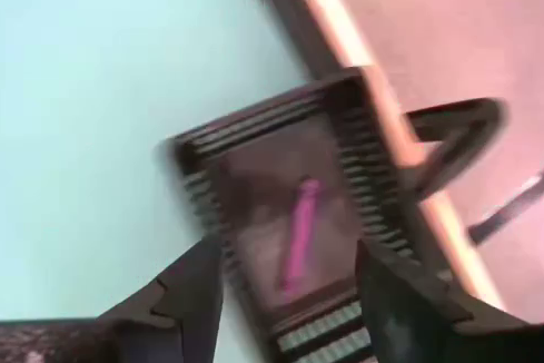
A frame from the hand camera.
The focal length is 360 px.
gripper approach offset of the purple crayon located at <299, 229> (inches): 4.6
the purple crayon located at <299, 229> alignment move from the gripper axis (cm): 1.5 right; 4.9 down
